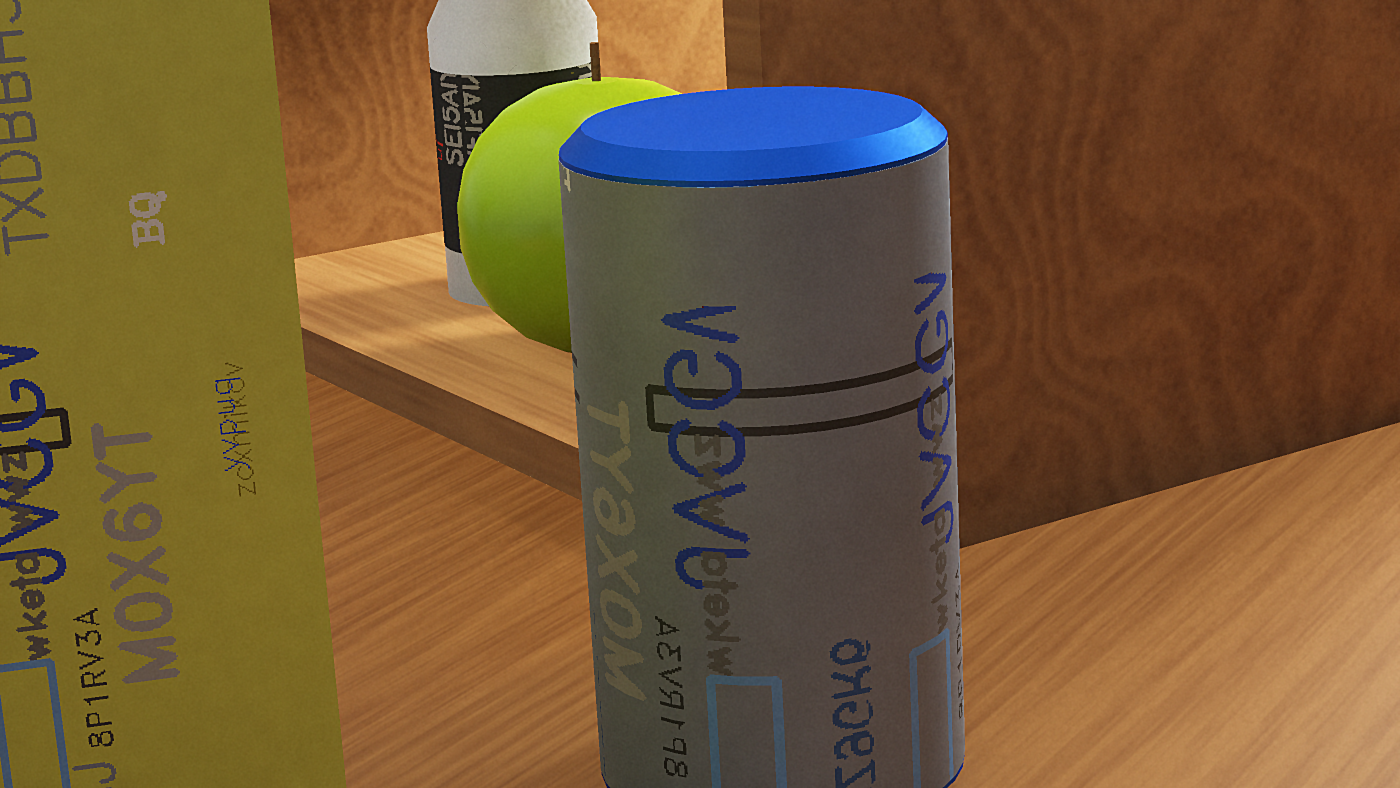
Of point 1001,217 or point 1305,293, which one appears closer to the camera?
point 1001,217

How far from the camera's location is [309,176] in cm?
85.2

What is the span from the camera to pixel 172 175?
0.37 m

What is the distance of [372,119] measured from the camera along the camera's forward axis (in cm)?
86.0

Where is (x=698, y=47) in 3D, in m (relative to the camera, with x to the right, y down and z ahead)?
(-0.001, -0.120, 0.922)

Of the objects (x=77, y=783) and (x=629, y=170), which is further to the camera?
(x=629, y=170)

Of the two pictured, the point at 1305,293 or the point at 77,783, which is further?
the point at 1305,293

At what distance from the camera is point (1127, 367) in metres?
0.62

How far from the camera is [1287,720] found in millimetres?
500

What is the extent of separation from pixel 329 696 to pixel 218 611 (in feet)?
0.07

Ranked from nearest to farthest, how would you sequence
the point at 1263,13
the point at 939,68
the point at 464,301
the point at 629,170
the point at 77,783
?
the point at 77,783 < the point at 629,170 < the point at 939,68 < the point at 1263,13 < the point at 464,301

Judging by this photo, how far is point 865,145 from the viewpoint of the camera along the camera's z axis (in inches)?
16.91

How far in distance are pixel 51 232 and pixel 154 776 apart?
0.08 metres

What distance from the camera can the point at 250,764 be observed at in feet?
1.31

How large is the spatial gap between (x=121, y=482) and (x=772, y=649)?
0.12m

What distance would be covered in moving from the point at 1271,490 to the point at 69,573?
13.01 inches

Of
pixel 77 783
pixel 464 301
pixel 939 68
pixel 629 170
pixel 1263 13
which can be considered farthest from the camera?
pixel 464 301

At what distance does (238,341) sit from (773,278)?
9.1 cm

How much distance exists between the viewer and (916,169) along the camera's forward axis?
0.43m

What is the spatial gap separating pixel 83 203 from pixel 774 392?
0.12 meters

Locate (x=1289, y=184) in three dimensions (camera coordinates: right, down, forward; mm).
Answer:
(140, -50, 633)

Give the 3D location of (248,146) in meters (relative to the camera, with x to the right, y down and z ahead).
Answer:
(-0.063, -0.035, 0.374)

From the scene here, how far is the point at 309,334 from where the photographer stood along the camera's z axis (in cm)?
76.6
